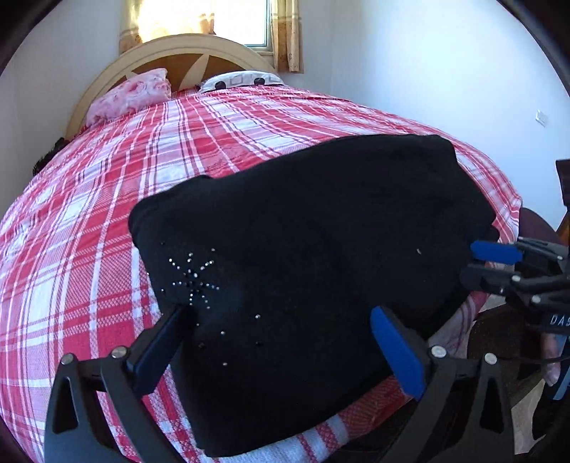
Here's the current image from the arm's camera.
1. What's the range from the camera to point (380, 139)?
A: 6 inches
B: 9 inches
A
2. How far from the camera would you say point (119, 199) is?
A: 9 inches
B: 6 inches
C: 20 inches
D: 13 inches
A
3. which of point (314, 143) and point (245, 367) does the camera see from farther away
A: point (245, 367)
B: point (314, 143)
B
